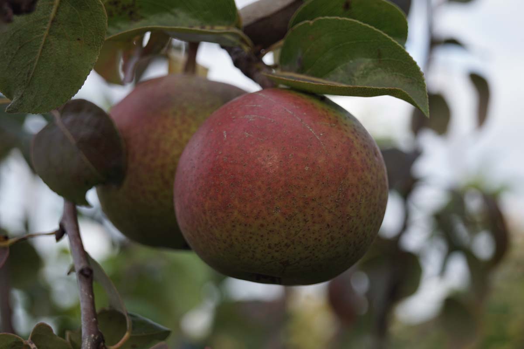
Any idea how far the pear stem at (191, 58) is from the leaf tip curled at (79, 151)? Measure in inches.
That's roughly 3.1 inches.
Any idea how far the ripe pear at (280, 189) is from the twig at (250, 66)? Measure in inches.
That's roughly 2.8 inches.
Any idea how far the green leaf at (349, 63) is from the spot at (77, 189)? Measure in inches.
That's roughly 4.5 inches.
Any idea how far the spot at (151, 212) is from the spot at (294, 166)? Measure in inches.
That's roughly 3.2 inches.
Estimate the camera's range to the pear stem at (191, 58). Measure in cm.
37.7 centimeters from the camera.
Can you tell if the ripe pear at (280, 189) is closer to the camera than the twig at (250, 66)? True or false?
True.
